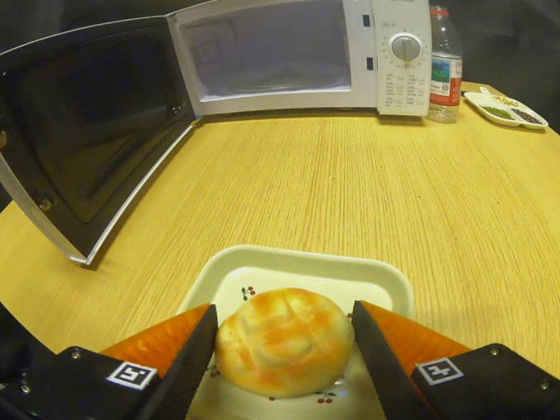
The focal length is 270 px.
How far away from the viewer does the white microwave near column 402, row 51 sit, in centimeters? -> The distance between the lens and the white microwave near column 402, row 51 is 26.3 centimeters.
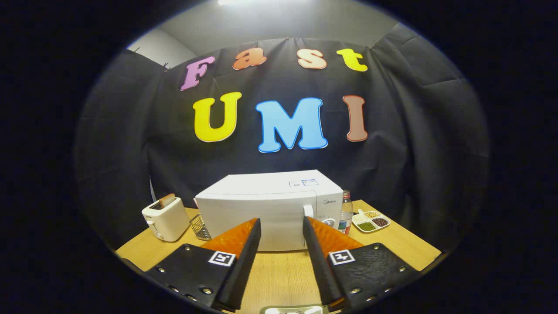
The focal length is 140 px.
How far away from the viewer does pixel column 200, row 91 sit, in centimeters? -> The distance between the lens and pixel column 200, row 91 is 67.4 centimeters.
